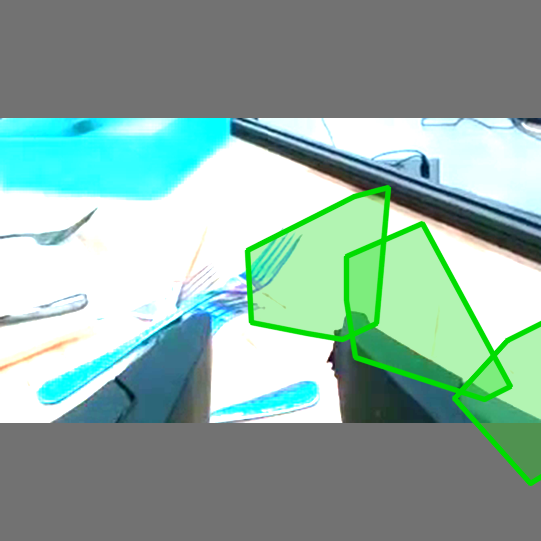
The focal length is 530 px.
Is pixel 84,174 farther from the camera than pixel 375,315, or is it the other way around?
pixel 84,174
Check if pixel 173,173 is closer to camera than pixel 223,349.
no
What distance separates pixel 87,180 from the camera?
52 centimeters
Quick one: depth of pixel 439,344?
31 centimeters
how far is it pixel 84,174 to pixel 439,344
38 centimeters
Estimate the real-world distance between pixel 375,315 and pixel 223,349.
10 centimeters
